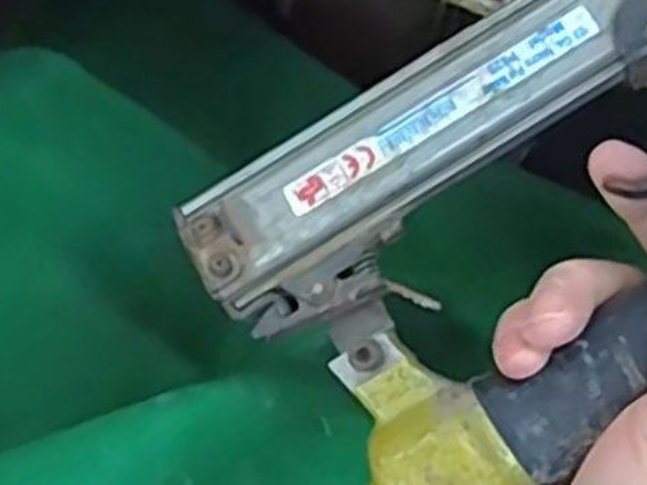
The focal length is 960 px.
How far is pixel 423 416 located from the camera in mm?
248

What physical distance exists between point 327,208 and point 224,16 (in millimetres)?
218

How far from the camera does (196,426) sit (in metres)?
0.30

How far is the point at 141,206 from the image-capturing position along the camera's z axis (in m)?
0.40

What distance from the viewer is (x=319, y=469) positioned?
313mm

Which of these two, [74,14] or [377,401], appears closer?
[377,401]

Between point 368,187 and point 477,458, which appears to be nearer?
point 477,458

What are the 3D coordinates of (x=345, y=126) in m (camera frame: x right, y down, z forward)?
(0.006, -0.033, 0.275)

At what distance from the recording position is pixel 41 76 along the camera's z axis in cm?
44.0

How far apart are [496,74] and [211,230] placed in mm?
91

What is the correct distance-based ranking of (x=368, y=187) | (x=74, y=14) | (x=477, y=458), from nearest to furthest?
1. (x=477, y=458)
2. (x=368, y=187)
3. (x=74, y=14)

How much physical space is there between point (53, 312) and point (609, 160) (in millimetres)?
223

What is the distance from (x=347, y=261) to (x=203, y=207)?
0.145ft

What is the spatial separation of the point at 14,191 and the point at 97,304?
63 millimetres

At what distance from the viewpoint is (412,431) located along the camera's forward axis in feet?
0.81

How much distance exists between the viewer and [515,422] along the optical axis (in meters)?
0.24

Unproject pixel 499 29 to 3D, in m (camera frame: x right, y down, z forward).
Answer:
(0.050, -0.061, 0.266)

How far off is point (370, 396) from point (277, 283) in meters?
0.04

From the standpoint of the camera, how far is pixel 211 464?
30.5 centimetres

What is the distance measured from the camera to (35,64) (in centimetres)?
44.5

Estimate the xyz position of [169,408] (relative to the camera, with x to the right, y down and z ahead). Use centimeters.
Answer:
(-4.5, 4.9, 30.5)

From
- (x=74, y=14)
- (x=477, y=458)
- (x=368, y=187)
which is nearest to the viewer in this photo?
(x=477, y=458)
